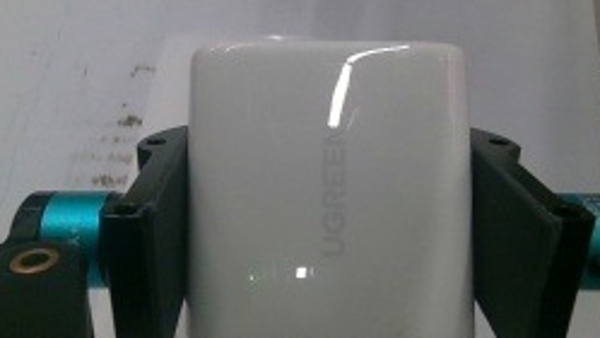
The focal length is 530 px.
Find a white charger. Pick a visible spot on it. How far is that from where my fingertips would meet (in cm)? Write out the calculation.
Where the fingertips would meet: at (319, 196), depth ≈ 11.4 cm
White charger: at (328, 126), depth ≈ 9.2 cm
Ahead = object depth - fingertip depth = 9.2 - 11.4 = -2.2 cm
Right of the fingertips ≈ 0.0 cm
Down from the fingertips ≈ -1.4 cm
Distance = √(ahead² + right² + down²) = √((-2.2)² + 0.0² + (-1.4)²) = 2.6 cm
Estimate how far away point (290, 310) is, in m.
0.09
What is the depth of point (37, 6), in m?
0.33
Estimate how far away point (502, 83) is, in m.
0.26
